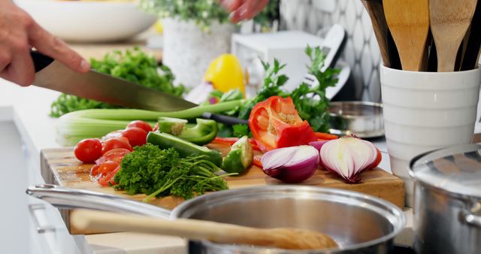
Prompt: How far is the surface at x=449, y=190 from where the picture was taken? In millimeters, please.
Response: Approximately 1134 mm

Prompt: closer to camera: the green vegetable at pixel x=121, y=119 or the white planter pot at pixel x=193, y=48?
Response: The green vegetable

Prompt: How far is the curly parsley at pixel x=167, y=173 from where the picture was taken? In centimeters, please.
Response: Approximately 137.9 cm

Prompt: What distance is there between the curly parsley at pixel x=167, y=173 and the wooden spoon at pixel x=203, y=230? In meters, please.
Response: Approximately 0.302 m

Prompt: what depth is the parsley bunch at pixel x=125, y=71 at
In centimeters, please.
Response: Approximately 195.3 cm

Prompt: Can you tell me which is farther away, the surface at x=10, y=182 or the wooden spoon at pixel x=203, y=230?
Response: The surface at x=10, y=182

